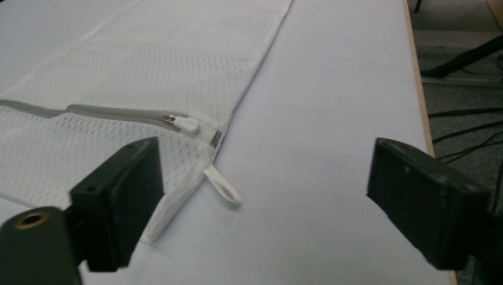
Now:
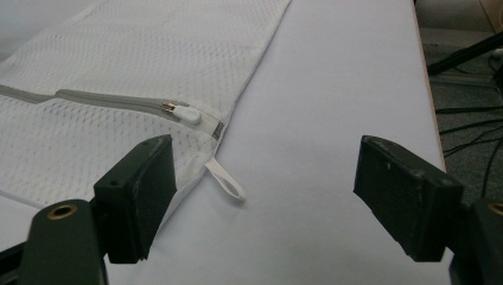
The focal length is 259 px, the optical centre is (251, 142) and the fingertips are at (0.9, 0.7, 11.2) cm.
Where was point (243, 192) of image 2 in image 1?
[239, 197]
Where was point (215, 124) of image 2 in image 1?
[213, 133]
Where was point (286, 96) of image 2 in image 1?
[281, 105]
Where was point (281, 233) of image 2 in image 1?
[274, 234]
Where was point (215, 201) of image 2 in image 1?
[213, 205]
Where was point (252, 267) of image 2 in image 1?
[246, 267]
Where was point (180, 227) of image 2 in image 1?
[180, 230]
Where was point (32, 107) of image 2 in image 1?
[46, 121]
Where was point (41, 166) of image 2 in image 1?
[53, 176]
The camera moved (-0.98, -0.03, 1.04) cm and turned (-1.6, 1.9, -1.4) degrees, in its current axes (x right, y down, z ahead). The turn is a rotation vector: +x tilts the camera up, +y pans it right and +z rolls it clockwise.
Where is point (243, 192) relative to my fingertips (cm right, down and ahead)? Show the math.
Match in image 1: (239, 197)
Lens distortion: small
Corrected for the turn = (239, 197) rotated by (1.6, -1.9, 1.4) degrees = (229, 189)
Shift in x = 229 − 243 = -14 px
Pixels from centre = 229 − 251 = -22 px
Depth = (focal length × move right − pixels from centre × move ahead) / shift = (259 × (-0.98) − (-22) × 1.04) / (-14) = (-253.82 − (-22.88)) / (-14) = -230.94 / (-14) = 16.5 cm
Right of the camera = (x − centre x) × depth / focal length = (243 − 251) × 16.5 / 259 = -0.5 cm
Down from the camera = (y − centre y) × depth / focal length = (192 − 142) × 16.5 / 259 = 3.2 cm
Offset = (right, down, depth) − fingertips = (-0.5, 3.2, 16.5) − (0.9, 0.7, 11.2) = (-1.4, 2.5, 5.3) cm
Is that point where the fingertips would close? no
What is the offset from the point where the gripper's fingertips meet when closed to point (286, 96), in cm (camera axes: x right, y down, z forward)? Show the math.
Match in image 1: (281, 105)
Lens distortion: small
Corrected for the turn = (281, 105) rotated by (1.6, -1.9, 1.4) degrees = (273, 98)
Shift in x = 273 − 286 = -13 px
Pixels from centre = 273 − 251 = 22 px
Depth = (focal length × move right − pixels from centre × move ahead) / shift = (259 × (-0.98) − 22 × 1.04) / (-13) = (-253.82 − 22.88) / (-13) = -276.7 / (-13) = 21.3 cm
Right of the camera = (x − centre x) × depth / focal length = (286 − 251) × 21.3 / 259 = 2.9 cm
Down from the camera = (y − centre y) × depth / focal length = (96 − 142) × 21.3 / 259 = -3.8 cm
Offset = (right, down, depth) − fingertips = (2.9, -3.8, 21.3) − (0.9, 0.7, 11.2) = (2.0, -4.5, 10.1) cm
Is that point where the fingertips would close? no
